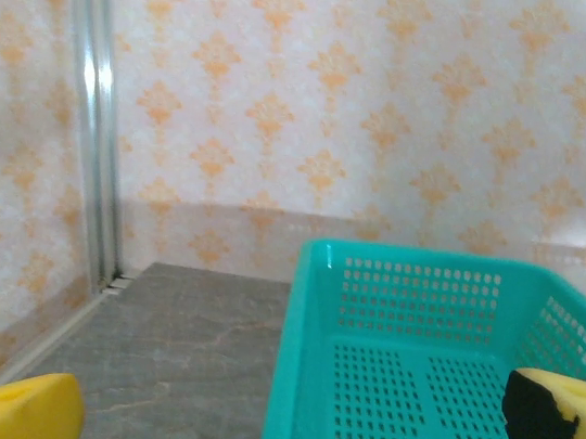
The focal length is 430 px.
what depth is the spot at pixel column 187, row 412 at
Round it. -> 34 centimeters.
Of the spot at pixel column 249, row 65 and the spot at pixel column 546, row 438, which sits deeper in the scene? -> The spot at pixel column 249, row 65.
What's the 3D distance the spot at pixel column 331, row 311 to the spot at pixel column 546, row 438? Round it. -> 38 centimeters.
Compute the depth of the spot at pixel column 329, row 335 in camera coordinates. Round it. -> 46 centimeters.
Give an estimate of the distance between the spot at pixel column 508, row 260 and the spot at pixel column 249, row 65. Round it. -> 37 centimeters.
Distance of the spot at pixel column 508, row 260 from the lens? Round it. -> 45 centimeters.
